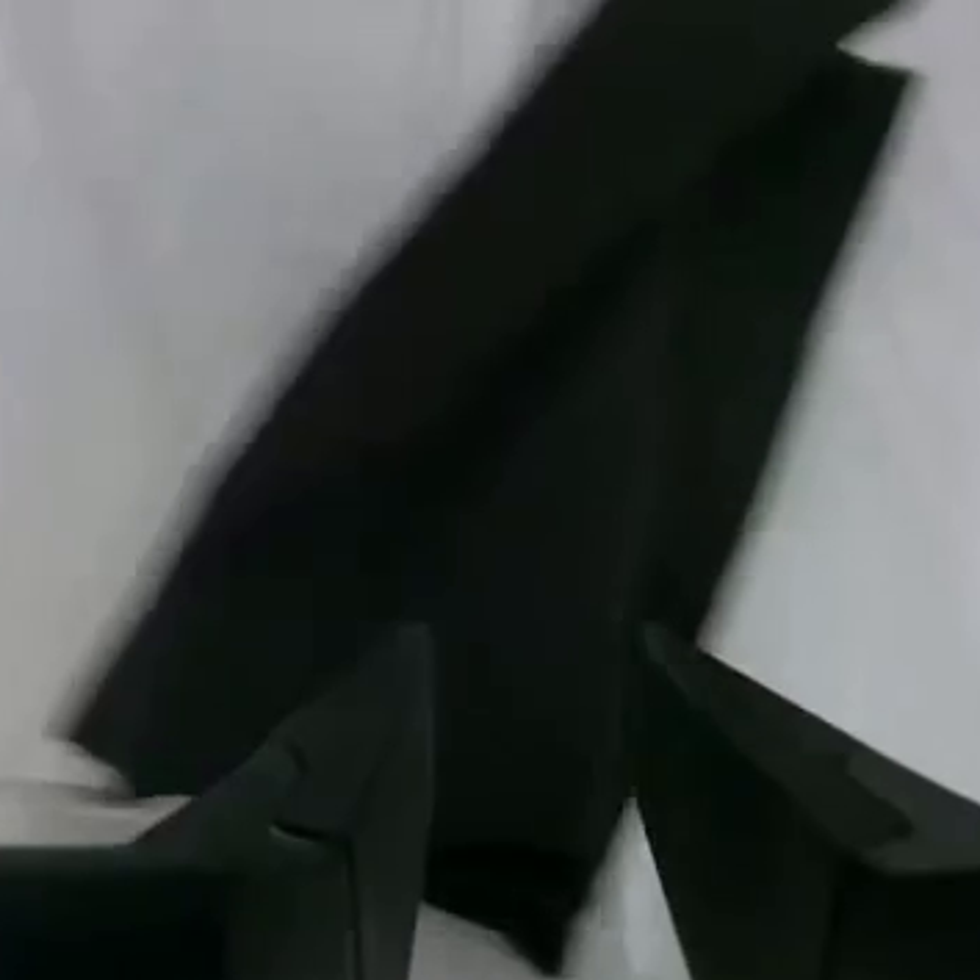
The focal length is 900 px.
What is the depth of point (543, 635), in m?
0.16
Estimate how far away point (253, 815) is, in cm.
6.1
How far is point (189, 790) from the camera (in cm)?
14.4
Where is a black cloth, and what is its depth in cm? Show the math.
Pixel: (491, 474)
Endpoints: (330, 327), (748, 498)
Apparent size = √((748 − 330)² + (498 − 327)²) = 452 px
True size ≈ 9.0 cm
Depth = focal length × true size ÷ apparent size = 900 × 9.0 ÷ 452 = 17.9 cm
